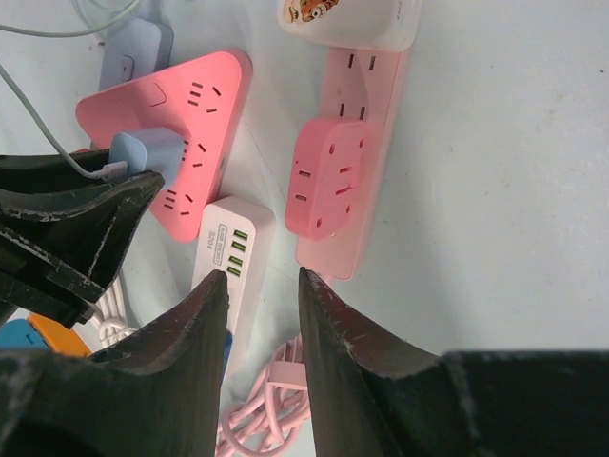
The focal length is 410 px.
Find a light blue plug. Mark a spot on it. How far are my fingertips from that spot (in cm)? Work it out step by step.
Where the fingertips would meet: pixel (262, 277), depth ≈ 14.9 cm
Light blue plug: pixel (149, 148), depth ≈ 25.2 cm
Forward = object depth - fingertip depth = 25.2 - 14.9 = 10.3 cm
Right of the fingertips ≈ -7.0 cm
Down from the fingertips ≈ -6.8 cm
Straight-line distance = √(forward² + right² + down²) = √(10.3² + (-7.0)² + (-6.8)²) = 14.2 cm
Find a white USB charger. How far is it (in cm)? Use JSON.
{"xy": [234, 245], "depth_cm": 31.2}
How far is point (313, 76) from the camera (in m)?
0.279
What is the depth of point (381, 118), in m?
0.237
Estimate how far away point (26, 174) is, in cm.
21.3
